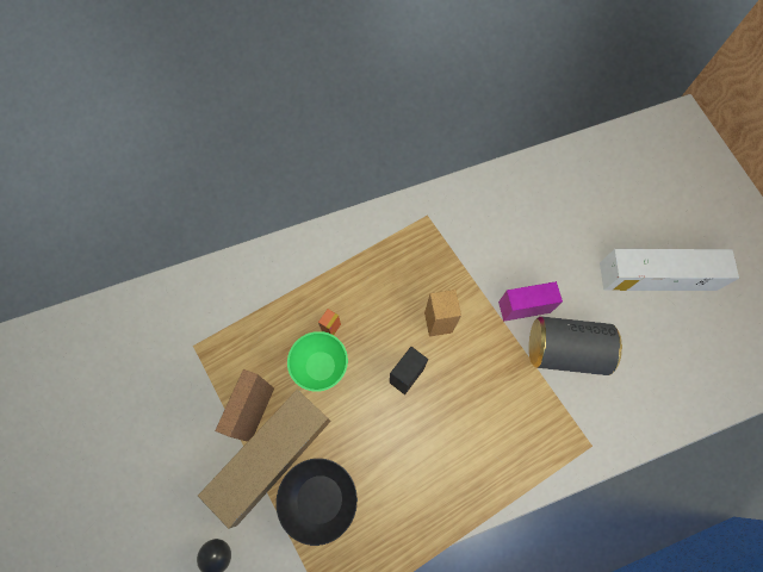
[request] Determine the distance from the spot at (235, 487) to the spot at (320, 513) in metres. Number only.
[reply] 0.119
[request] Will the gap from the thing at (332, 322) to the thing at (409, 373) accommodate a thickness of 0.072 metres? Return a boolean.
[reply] true
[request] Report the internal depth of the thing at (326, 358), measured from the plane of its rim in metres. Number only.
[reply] 0.037
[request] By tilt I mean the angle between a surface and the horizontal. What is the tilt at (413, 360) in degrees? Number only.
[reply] 0
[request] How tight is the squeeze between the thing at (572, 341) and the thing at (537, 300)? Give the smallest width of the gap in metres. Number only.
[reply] 0.012
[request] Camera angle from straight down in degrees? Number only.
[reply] 20
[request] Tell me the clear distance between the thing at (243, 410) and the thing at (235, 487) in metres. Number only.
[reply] 0.005
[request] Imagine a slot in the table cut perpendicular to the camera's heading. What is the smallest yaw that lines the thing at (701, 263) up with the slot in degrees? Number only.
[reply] 0
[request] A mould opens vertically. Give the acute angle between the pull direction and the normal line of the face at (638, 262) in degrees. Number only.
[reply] 0
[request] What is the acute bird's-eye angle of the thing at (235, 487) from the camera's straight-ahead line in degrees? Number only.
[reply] 41
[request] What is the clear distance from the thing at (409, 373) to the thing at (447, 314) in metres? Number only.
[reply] 0.046
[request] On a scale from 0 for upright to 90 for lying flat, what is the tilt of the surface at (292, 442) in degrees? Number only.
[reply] 90
